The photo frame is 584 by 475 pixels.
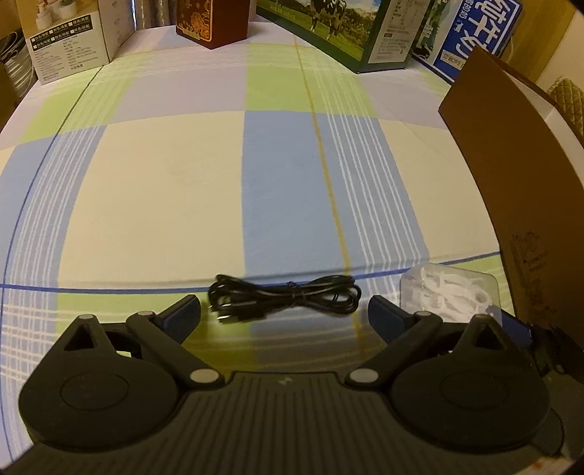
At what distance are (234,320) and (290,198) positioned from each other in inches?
3.86

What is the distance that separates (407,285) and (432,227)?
0.238 feet

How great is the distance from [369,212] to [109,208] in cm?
20.6

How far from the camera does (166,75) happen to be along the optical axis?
26.5cm

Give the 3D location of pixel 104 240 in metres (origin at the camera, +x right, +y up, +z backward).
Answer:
(-0.132, -0.007, -0.168)

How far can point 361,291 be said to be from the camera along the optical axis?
172mm

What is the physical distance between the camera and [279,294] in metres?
0.157

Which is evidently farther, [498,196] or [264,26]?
[264,26]

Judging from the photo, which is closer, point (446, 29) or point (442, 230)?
point (442, 230)

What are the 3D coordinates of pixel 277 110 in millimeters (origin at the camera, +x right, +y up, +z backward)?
(-8, 121, -253)

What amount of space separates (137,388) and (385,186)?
228 mm

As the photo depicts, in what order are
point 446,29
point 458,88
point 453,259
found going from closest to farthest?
1. point 453,259
2. point 458,88
3. point 446,29

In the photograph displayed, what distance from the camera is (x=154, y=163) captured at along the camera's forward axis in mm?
204

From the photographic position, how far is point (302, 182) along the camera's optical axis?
8.43 inches

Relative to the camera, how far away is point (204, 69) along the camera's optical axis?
27.7 centimetres

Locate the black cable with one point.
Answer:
(285, 298)

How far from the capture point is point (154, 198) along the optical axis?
0.622ft

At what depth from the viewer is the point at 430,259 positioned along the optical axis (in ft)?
0.651
